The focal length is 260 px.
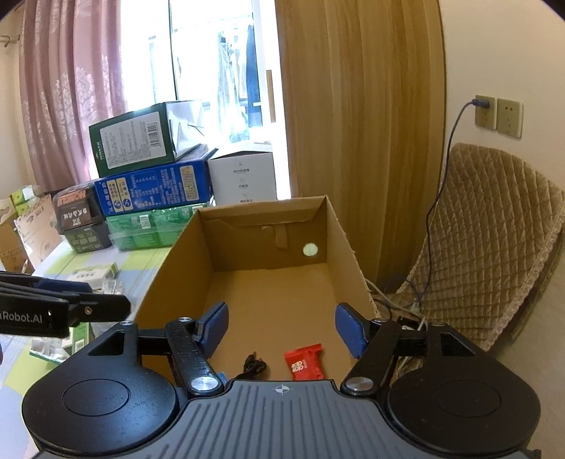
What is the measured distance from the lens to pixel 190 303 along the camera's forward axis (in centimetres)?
34.5

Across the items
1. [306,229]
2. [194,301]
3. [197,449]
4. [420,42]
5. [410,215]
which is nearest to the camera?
[197,449]

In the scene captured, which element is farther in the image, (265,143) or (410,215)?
(410,215)

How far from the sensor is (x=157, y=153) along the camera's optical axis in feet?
1.51

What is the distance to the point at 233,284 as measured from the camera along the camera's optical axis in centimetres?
44.2

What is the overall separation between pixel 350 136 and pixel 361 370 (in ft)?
2.30

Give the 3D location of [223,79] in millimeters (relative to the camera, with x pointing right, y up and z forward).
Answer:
(-430, 1229, 1659)

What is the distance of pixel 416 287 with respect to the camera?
30.96 inches

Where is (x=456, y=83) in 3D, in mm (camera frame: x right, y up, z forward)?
(506, 468, 532)

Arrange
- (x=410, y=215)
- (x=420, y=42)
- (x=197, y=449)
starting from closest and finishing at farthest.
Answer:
(x=197, y=449) → (x=420, y=42) → (x=410, y=215)

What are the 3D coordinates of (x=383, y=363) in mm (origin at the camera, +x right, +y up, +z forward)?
(28, -33, 65)

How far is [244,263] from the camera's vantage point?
46.4cm

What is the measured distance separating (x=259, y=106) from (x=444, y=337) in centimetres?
203.3

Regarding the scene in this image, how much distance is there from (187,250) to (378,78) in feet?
2.10

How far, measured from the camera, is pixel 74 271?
0.46m

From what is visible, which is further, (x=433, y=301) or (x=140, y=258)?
(x=433, y=301)

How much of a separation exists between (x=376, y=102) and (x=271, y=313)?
603 millimetres

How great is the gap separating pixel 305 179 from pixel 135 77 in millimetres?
1341

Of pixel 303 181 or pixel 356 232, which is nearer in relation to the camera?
pixel 303 181

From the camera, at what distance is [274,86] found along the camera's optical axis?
2.761 feet

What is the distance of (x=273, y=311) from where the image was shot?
1.260ft

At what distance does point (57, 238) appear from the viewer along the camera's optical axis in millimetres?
1163

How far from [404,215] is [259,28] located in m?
1.27
